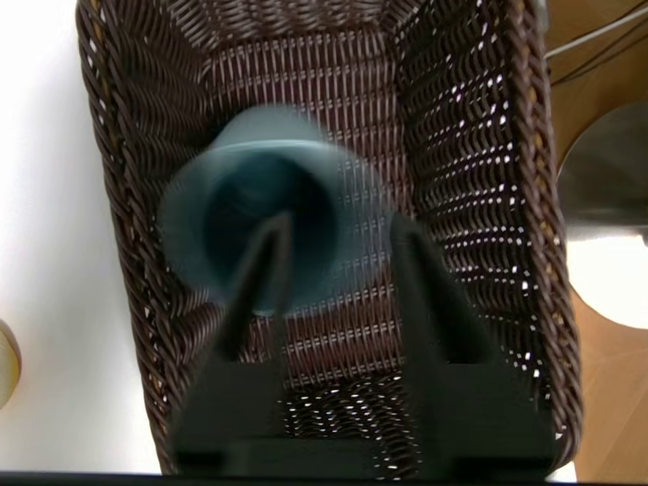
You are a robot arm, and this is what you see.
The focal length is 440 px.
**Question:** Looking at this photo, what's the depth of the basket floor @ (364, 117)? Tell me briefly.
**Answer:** From the lens, the basket floor @ (364, 117) is about 0.30 metres away.

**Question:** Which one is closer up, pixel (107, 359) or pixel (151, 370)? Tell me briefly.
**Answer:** Between pixel (107, 359) and pixel (151, 370), the one more in the foreground is pixel (151, 370).

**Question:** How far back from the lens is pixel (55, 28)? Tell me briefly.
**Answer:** Relative to the camera, pixel (55, 28) sits at a depth of 0.27 metres.

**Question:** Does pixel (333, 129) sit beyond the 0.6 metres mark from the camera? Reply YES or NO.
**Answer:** NO.

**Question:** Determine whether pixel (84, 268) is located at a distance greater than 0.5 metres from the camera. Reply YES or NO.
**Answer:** NO.

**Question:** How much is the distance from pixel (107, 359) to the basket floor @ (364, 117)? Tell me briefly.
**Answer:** The distance separating pixel (107, 359) and the basket floor @ (364, 117) is roughly 0.24 metres.

